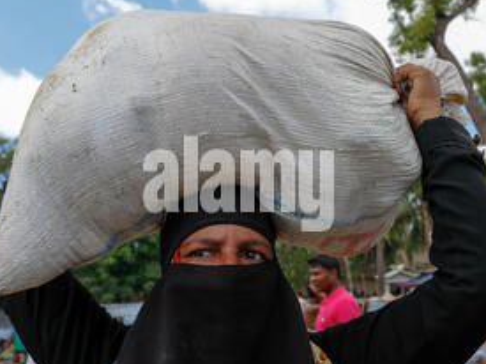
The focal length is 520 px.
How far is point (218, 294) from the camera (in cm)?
81.5
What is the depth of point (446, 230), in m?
0.779
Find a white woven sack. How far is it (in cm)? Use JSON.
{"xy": [214, 106], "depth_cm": 74.2}
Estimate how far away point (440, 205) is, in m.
0.780
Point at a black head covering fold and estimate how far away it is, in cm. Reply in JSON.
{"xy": [216, 359], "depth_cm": 77.5}
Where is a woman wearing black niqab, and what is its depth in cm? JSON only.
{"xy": [260, 334], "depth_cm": 81.9}
